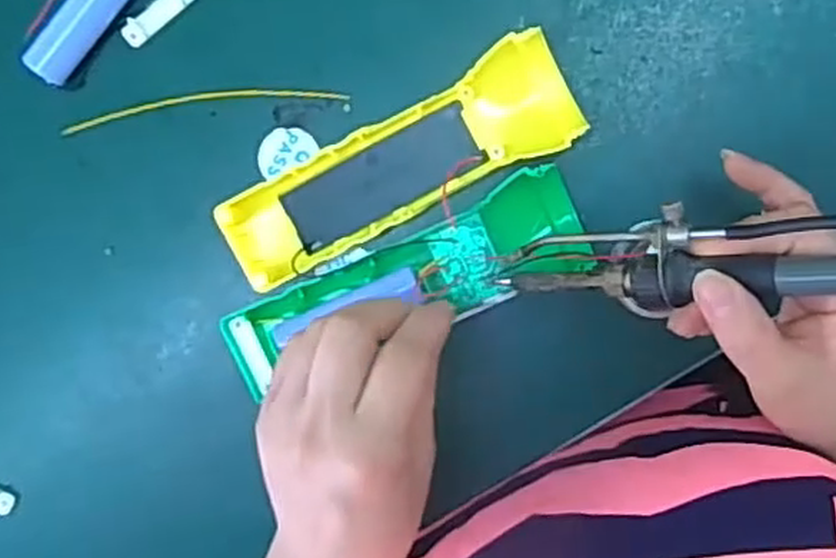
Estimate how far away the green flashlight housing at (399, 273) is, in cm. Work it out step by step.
Endpoints: (239, 370), (574, 204)
Real size ≈ 16.6 cm
Size in the image = sqrt((574 - 239)^2 + (370 - 204)^2) = 374 px
Focal length ≈ 880 px
Depth = focal length * real size / size in the image = 880 * 16.6 / 374 = 39.1 cm
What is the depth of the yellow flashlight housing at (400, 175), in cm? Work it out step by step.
Endpoints: (227, 245), (565, 76)
Real size ≈ 16.8 cm
Size in the image = sqrt((565 - 227)^2 + (245 - 76)^2) = 378 px
Depth = focal length * real size / size in the image = 880 * 16.8 / 378 = 39.1 cm
